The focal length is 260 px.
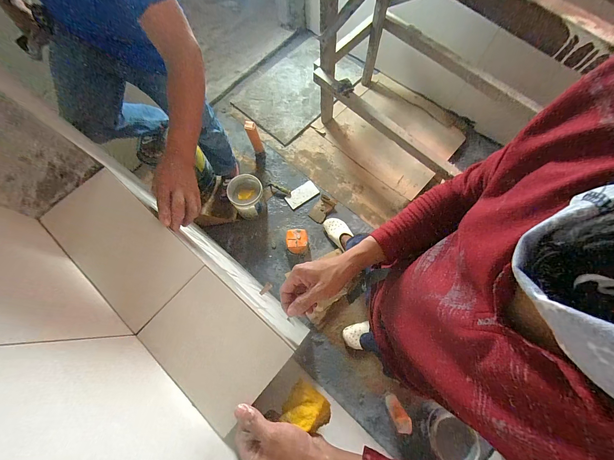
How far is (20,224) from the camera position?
0.436 meters

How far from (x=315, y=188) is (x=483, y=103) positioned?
1.086m

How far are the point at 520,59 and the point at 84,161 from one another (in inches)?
63.13

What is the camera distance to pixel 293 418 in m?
0.360

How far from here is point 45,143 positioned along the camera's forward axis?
432 mm

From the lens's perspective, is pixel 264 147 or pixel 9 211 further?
pixel 264 147

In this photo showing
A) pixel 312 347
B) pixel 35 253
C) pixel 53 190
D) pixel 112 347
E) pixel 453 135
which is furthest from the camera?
pixel 453 135

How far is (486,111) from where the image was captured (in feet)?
4.999

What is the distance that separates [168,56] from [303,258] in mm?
997

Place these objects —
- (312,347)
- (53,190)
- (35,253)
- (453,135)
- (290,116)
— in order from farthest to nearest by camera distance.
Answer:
(290,116) > (453,135) > (312,347) > (53,190) > (35,253)

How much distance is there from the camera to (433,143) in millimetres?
1582

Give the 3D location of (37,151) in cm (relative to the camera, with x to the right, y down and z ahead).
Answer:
(-44.1, -12.9, 42.8)

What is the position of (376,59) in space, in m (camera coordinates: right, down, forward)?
(0.456, -1.119, 1.725)

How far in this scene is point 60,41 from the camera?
0.763 m

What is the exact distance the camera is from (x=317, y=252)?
1399 millimetres

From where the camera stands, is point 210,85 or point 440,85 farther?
point 210,85

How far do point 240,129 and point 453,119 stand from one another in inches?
53.81

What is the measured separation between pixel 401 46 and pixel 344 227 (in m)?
1.066

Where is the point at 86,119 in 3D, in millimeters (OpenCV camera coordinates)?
(-794, -398, 946)

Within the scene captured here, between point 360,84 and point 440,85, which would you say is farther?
point 360,84

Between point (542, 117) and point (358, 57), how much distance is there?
1942mm

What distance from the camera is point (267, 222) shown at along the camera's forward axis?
58.56 inches

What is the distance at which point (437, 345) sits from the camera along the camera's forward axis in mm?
292
